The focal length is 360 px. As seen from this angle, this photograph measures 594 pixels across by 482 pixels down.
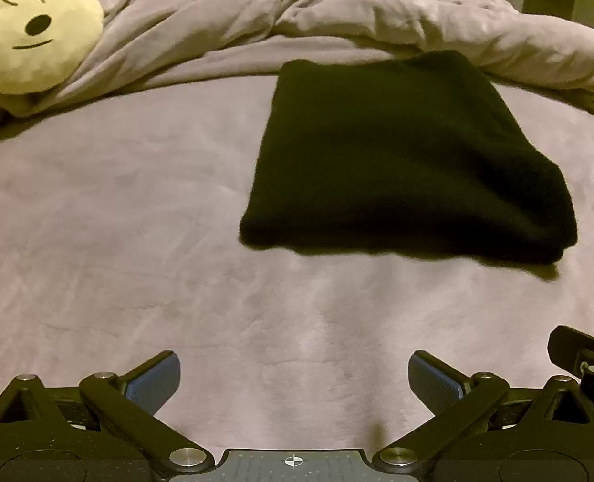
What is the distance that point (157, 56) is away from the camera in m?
0.473

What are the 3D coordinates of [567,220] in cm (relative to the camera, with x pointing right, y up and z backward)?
(22.2, 2.1, -23.1)

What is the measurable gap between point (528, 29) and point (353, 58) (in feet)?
1.152

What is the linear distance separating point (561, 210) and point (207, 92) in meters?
0.454

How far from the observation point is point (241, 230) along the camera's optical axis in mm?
269

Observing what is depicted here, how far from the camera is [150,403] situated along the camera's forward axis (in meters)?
0.103

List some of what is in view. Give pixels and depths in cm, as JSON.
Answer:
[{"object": "round cream plush face pillow", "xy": [29, 29], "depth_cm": 35.0}, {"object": "black garment", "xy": [401, 157], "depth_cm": 26.4}]

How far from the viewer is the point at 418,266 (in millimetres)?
255

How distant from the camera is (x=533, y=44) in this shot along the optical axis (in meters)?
0.474

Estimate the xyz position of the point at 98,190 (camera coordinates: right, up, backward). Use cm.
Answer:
(-20.2, 5.4, -32.2)

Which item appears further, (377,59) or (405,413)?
(377,59)

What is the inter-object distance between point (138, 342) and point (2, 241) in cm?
22.1

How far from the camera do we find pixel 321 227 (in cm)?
26.0

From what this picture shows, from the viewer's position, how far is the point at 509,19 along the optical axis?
486mm

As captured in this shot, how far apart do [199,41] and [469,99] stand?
0.409m

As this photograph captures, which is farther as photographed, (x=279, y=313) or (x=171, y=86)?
(x=171, y=86)

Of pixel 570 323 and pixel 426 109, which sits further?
pixel 426 109

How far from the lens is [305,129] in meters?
0.292
